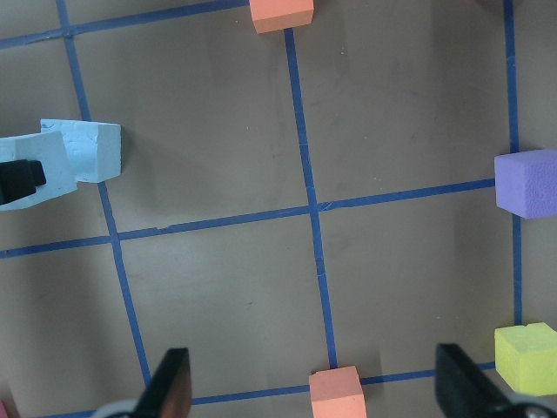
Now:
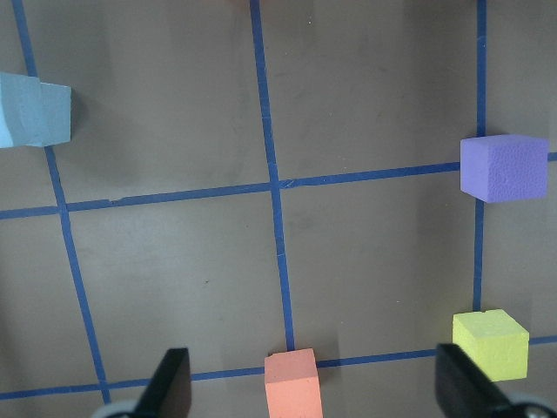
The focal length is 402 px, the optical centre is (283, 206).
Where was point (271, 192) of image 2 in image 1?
[311, 215]
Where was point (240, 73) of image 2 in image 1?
[277, 104]
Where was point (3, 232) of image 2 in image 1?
[60, 262]
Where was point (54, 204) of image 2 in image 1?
[106, 234]
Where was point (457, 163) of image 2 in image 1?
[492, 179]
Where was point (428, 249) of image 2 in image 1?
[467, 265]
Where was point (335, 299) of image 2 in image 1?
[376, 316]
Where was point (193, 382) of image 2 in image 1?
[239, 401]
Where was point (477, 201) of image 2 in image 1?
[513, 216]
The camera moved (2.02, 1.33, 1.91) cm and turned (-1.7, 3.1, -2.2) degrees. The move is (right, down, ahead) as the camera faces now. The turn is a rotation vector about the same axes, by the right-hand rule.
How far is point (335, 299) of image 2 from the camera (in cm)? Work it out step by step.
Match in image 1: (376, 316)
Lens distortion: small
Corrected for the turn = (376, 316) rotated by (1.7, -3.1, 2.2) degrees = (349, 305)
Shift in x = 349 - 335 = 14 px
Pixels from centre = 349 - 283 = 66 px
Depth = (focal length * move right - pixels from centre * move ahead) / shift = (402 * 2.02 - 66 * 1.91) / 14 = (812.04 - 126.06) / 14 = 685.98 / 14 = 49.0 cm
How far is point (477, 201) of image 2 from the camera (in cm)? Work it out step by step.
Match in image 1: (513, 216)
Lens distortion: small
Corrected for the turn = (513, 216) rotated by (1.7, -3.1, 2.2) degrees = (485, 212)
Shift in y = 212 - 201 = 11 px
Pixels from centre = 212 - 206 = 6 px
Depth = (focal length * move down - pixels from centre * move ahead) / shift = (402 * 1.33 - 6 * 1.91) / 11 = (534.66 - 11.46) / 11 = 523.2 / 11 = 47.6 cm
